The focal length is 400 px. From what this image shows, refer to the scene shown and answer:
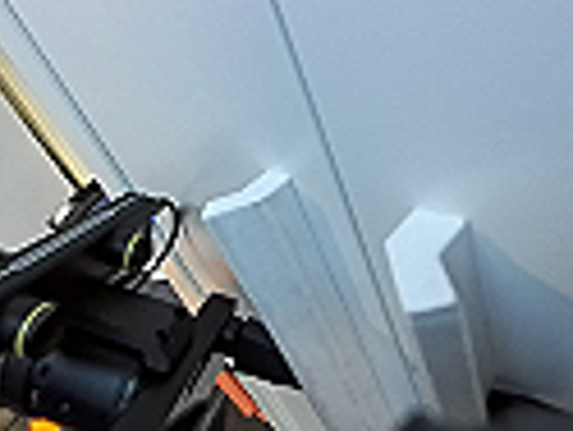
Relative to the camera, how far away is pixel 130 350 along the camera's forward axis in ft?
0.549

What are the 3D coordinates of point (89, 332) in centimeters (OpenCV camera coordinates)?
(-8.2, 4.8, 16.5)

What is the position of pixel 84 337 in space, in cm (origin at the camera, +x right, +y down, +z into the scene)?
(-8.4, 5.1, 16.8)

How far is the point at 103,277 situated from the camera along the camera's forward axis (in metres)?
0.179

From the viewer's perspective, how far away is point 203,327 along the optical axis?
19.3cm

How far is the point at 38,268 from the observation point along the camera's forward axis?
15.4 centimetres

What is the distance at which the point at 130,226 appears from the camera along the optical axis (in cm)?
18.6

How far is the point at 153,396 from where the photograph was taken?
0.527 feet

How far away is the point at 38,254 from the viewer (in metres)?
0.160

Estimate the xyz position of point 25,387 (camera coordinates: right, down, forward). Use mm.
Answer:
(-106, 70, 162)

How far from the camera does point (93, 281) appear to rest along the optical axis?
0.575 ft

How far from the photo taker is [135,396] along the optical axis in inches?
6.28
